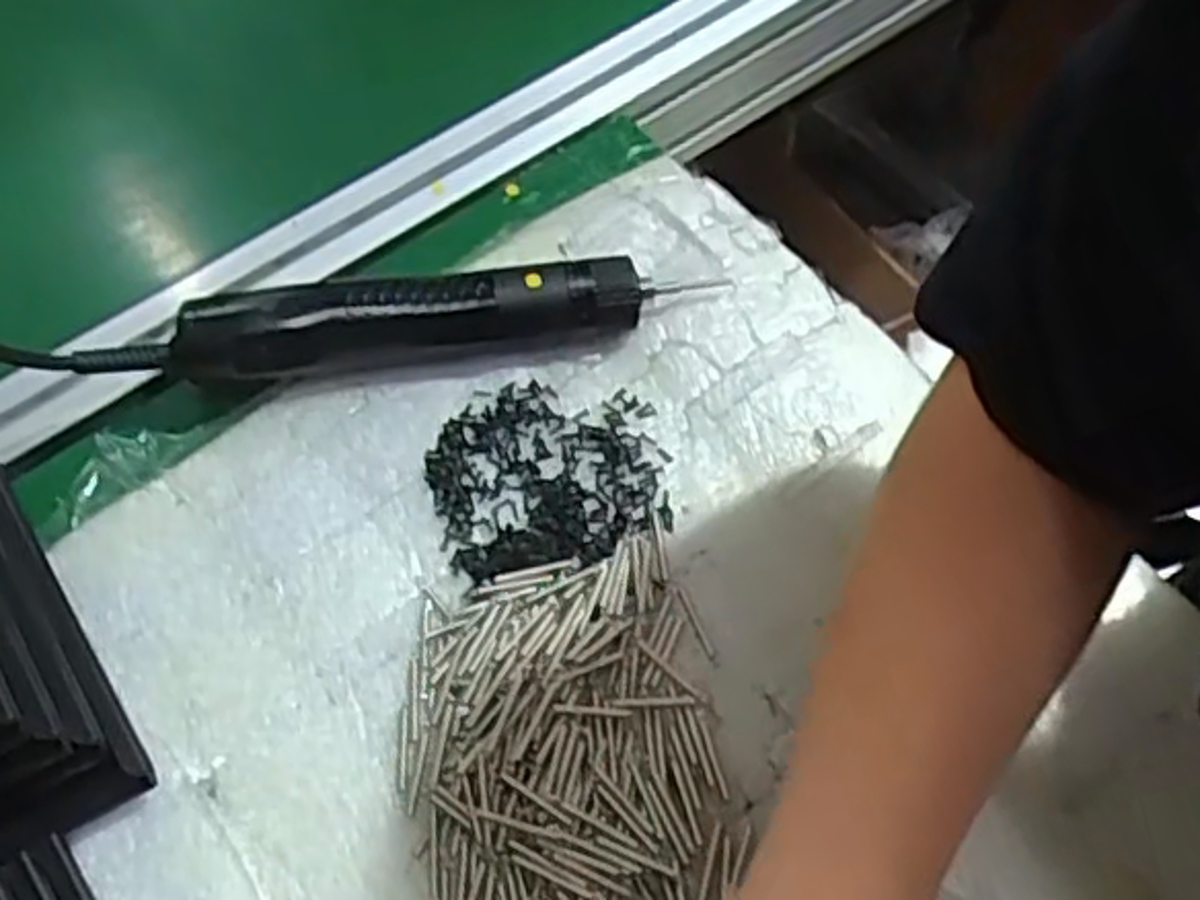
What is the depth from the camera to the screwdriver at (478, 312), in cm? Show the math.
Opposite edges: (168, 352), (719, 280)
True size across the view: about 24.0 cm
Size in pixels = sqrt((719 - 168)^2 + (352 - 280)^2) = 556 px
Focal length: about 1140 px
Depth = focal length * true size / size in pixels = 1140 * 24.0 / 556 = 49.2 cm
